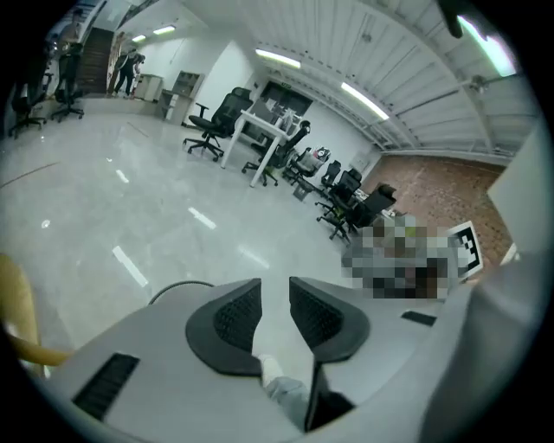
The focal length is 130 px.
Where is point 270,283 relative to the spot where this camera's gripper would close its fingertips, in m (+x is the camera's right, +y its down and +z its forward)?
(-0.032, 0.318, 0.590)

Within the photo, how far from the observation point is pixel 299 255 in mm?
1041

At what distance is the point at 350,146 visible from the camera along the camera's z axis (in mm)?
3687

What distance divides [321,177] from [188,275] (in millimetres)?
4365

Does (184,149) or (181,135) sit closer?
(184,149)

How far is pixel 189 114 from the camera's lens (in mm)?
2173

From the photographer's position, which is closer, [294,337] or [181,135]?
[294,337]

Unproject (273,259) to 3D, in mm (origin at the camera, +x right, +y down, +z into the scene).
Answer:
(-6, 277, 865)

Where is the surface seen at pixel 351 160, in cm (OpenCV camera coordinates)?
(259.1, -195.3, 382.4)

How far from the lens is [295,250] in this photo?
1.074m

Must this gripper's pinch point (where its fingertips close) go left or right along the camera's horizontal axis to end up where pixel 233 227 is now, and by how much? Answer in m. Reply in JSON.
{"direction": "left", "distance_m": 0.297}

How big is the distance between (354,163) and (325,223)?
320.2 centimetres

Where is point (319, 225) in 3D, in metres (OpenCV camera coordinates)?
(0.671, 0.104, 1.889)

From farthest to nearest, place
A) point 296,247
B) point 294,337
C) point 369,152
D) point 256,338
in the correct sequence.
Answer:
point 369,152, point 296,247, point 294,337, point 256,338

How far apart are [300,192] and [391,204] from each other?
1456 mm

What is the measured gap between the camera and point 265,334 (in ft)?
1.524

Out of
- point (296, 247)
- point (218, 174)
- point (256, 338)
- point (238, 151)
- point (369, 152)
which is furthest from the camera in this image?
point (369, 152)

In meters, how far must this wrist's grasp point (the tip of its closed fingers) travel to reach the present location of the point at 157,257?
0.647

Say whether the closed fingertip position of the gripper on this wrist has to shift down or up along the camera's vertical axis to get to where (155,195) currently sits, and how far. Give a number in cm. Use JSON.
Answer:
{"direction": "up", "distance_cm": 20.1}

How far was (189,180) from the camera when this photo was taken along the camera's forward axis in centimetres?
100.0

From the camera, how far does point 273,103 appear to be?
3.788 meters

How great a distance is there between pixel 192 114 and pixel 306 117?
345.9 centimetres

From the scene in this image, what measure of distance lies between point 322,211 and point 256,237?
2.016 m

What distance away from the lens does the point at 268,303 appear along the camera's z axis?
0.597 metres

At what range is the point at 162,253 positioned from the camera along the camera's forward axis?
0.486 metres

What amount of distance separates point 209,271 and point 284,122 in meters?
2.761

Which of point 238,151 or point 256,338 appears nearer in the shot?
point 256,338
